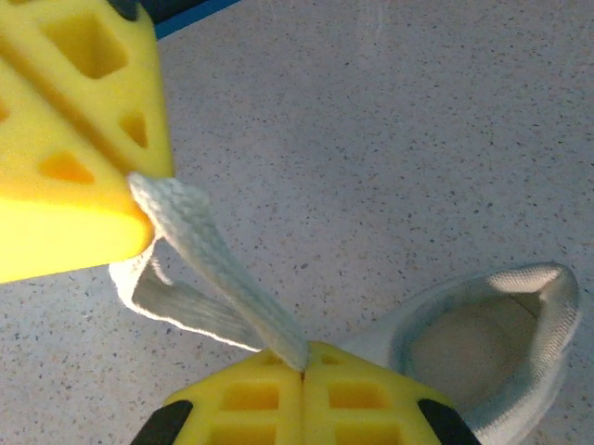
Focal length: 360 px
From fingertips to the shoe at (436, 337), what's the distance in cm? No need to be exact. Reply in plain English. The gap between the jaw tips and the shoe at (436, 337) is about 15 cm.
